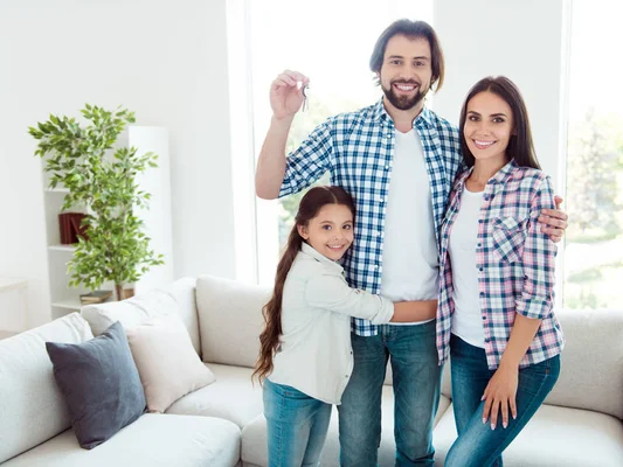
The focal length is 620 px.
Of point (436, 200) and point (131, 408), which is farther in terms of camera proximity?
point (131, 408)

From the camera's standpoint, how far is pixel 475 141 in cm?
160

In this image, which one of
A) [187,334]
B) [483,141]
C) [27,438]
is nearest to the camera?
[483,141]

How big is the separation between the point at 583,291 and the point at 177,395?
85.4 inches

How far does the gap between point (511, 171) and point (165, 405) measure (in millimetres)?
1689

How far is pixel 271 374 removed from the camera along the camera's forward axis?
5.78ft

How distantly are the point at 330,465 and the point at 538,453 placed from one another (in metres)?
0.74

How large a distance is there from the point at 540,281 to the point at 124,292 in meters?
2.87

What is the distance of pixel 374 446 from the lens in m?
1.81

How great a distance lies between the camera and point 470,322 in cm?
163

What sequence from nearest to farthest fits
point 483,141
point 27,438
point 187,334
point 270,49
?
point 483,141
point 27,438
point 187,334
point 270,49

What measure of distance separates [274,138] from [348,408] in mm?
789

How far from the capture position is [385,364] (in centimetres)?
178

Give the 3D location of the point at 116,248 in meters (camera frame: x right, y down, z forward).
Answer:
(-1.10, 0.08, 3.53)

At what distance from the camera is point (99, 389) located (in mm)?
2229

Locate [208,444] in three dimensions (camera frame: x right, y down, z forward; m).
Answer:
(-0.37, 0.76, 2.25)

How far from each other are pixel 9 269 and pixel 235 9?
2670 millimetres

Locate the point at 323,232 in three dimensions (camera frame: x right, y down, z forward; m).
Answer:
(0.03, 0.00, 1.70)

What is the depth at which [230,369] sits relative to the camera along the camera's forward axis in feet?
9.88

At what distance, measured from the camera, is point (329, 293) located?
165cm

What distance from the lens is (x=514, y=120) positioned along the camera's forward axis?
1584 millimetres

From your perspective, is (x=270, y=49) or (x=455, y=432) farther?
(x=270, y=49)

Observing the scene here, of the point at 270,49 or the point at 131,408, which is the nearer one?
the point at 131,408
